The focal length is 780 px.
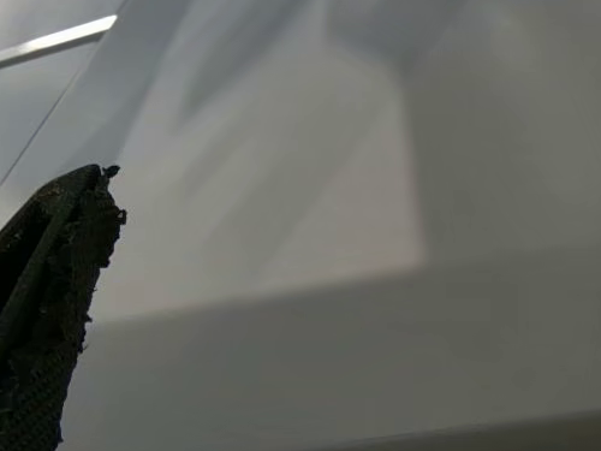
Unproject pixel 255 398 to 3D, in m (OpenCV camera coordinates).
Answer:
(-0.013, 0.052, 0.235)

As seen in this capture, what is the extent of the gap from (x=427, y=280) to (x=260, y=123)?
0.144 meters

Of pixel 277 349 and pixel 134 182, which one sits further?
pixel 134 182

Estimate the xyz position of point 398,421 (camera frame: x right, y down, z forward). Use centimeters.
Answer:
(2.7, 5.4, 21.2)

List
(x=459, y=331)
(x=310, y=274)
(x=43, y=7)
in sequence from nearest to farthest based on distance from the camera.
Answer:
(x=459, y=331), (x=310, y=274), (x=43, y=7)

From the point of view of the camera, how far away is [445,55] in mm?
353

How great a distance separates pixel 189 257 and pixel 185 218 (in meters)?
0.027

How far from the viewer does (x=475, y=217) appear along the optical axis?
26.5 centimetres

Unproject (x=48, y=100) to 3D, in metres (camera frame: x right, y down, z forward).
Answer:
(-0.151, -0.075, 0.470)

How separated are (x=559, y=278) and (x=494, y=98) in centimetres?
10.9

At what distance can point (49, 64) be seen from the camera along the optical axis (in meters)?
0.519

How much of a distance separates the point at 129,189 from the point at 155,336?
10.4cm

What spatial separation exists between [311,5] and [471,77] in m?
0.150

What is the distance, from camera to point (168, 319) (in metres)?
0.275

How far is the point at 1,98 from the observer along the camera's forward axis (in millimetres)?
500

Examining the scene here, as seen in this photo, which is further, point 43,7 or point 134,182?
point 43,7

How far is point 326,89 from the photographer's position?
0.367 metres

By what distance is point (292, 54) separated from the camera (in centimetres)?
40.9

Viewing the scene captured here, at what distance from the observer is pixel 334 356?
0.780 ft

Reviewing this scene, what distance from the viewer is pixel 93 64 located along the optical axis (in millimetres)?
492

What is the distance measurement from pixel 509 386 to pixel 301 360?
0.214 ft

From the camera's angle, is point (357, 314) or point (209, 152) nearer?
point (357, 314)

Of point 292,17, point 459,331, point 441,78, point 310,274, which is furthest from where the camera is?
point 292,17
